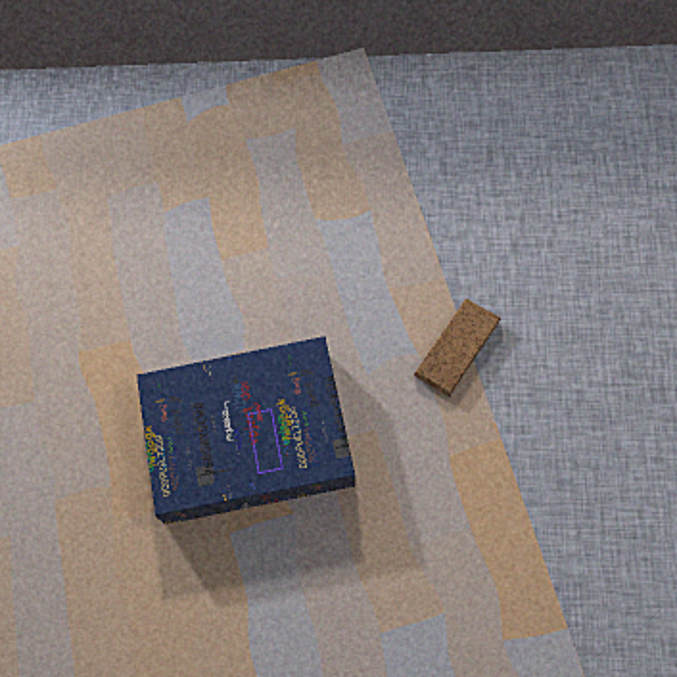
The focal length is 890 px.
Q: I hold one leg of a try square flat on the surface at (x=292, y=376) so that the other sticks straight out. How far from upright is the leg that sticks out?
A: 0 deg
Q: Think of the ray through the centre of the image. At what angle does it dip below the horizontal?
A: 67 deg
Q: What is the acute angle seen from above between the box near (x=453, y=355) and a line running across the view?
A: 56 deg
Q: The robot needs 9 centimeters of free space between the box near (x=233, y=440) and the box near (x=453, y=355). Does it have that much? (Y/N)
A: N
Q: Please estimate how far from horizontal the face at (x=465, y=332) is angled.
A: 0 deg
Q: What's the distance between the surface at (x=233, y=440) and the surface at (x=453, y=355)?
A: 14 centimeters
